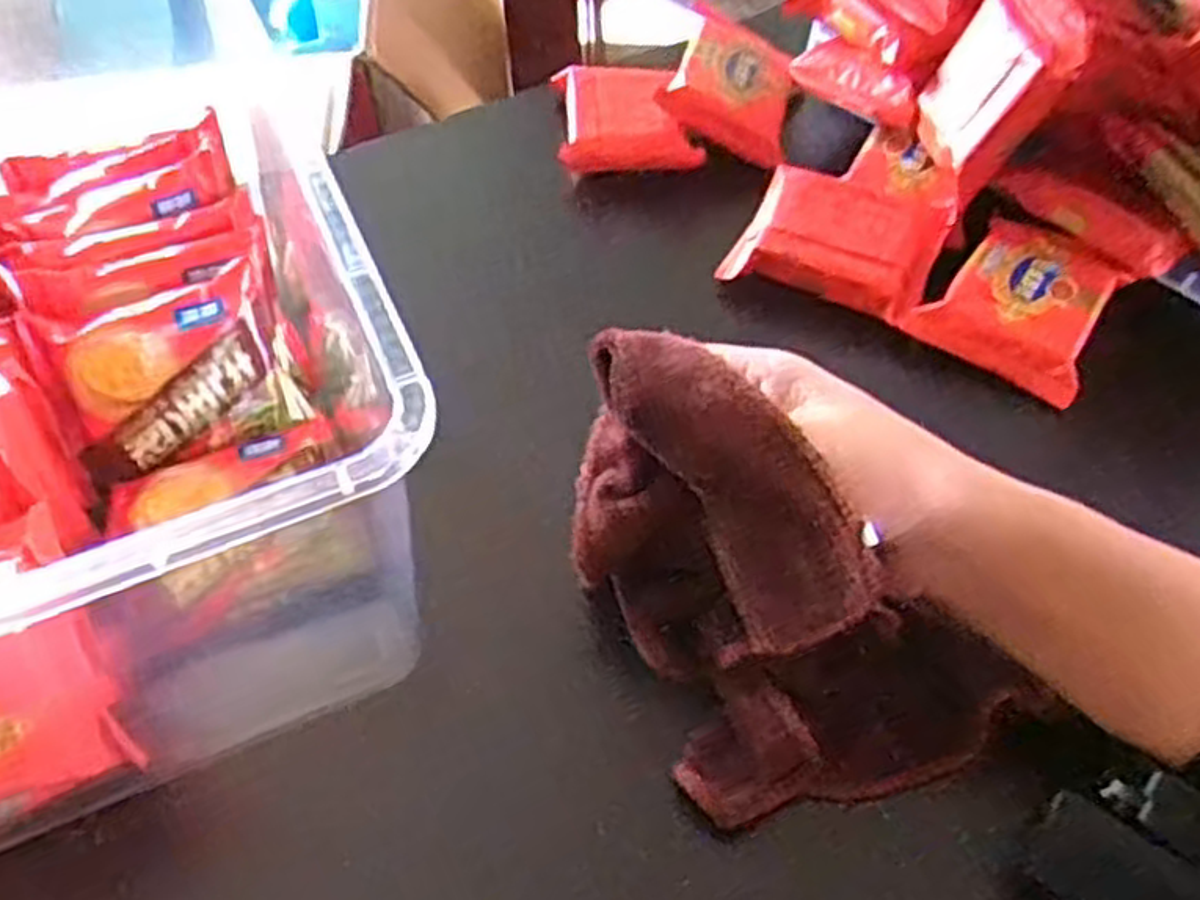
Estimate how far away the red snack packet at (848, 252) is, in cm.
48.5
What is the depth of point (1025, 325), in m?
0.45
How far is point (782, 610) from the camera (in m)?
0.28
